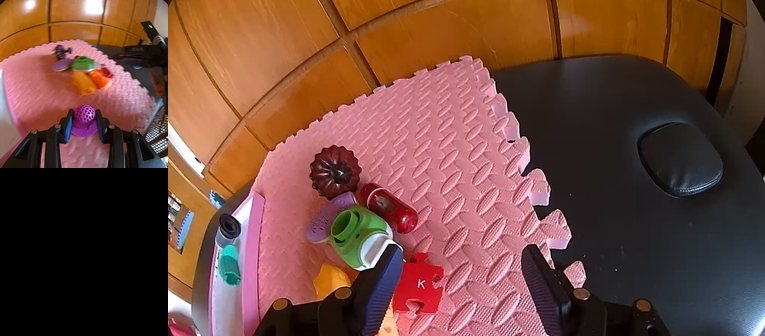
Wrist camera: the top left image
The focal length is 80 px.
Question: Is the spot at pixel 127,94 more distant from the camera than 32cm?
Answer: No

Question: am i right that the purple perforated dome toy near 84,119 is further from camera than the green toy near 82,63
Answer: No

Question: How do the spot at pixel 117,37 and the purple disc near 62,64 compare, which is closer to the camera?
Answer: The purple disc near 62,64

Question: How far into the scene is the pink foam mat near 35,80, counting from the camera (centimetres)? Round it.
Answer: Roughly 20cm

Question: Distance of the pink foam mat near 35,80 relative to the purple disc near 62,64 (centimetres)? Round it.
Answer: Roughly 9cm

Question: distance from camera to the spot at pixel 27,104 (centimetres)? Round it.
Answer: Roughly 14cm

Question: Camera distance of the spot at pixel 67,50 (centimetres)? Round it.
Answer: Roughly 24cm

